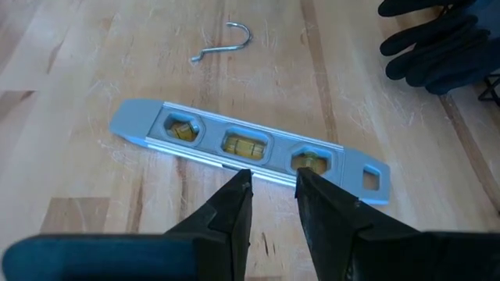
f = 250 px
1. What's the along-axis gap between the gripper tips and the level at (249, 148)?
Roughly 9.3 cm.
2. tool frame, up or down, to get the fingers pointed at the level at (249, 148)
Down.
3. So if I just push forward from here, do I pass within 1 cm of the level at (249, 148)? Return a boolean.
false
